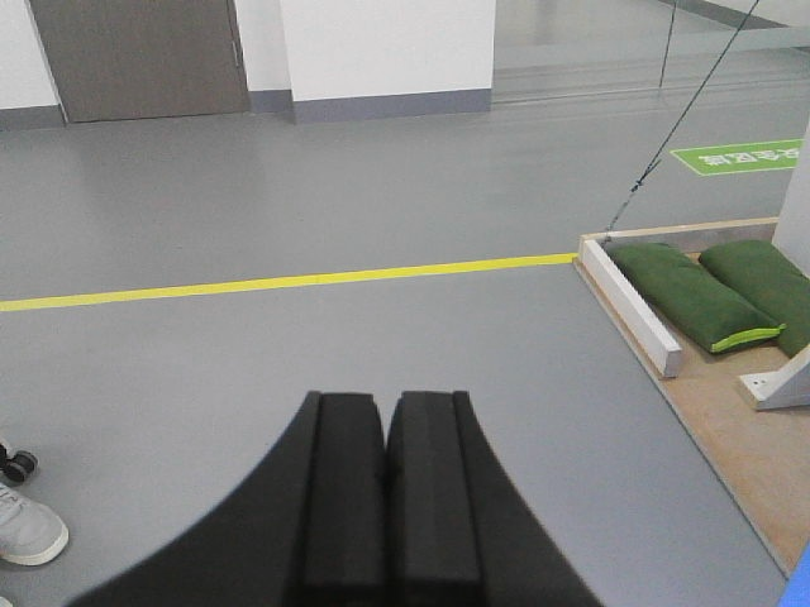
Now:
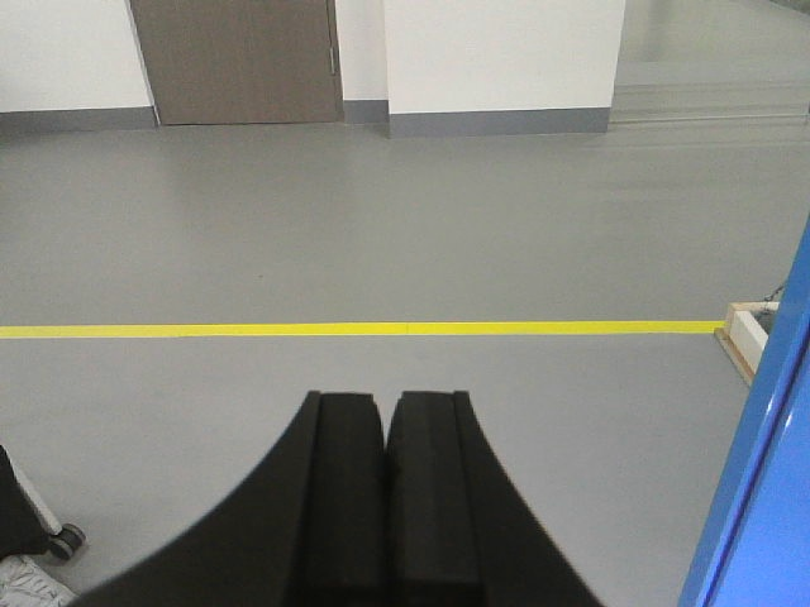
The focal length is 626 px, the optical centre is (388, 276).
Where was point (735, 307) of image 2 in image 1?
[584, 238]
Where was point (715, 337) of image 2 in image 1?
[572, 265]
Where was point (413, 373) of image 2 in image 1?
[323, 313]
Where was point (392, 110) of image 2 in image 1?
[296, 98]
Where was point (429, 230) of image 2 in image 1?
[335, 200]
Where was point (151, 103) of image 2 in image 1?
[57, 102]
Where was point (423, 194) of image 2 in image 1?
[328, 170]
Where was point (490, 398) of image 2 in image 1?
[389, 325]
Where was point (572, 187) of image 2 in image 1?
[461, 157]
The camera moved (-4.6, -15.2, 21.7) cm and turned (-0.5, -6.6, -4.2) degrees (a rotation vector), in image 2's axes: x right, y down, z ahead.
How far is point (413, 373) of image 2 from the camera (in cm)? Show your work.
Same point in image 1: (323, 313)
Lens distortion: small
Without the rotation = (323, 313) rotated by (0.5, 6.6, 4.2) degrees = (393, 305)
Shift in y = 305 - 373 = -68 px
Pixels from centre = 305 - 276 = 29 px
Depth = (focal length * move down - pixels from centre * move ahead) / shift = (626 * (-15.2) - 29 * 21.7) / (-68) = (-9515.2 - 629.3) / (-68) = -10144.5 / (-68) = 149.2 cm
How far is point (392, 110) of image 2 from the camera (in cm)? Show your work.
Same point in image 1: (296, 98)
Lens distortion: small
Without the rotation = (296, 98) rotated by (0.5, 6.6, 4.2) degrees = (382, 90)
Shift in y = 90 - 110 = -20 px
Pixels from centre = 90 - 276 = -186 px
Depth = (focal length * move down - pixels from centre * move ahead) / shift = (626 * (-15.2) - (-186) * 21.7) / (-20) = (-9515.2 - (-4036.2)) / (-20) = -5479 / (-20) = 273.9 cm
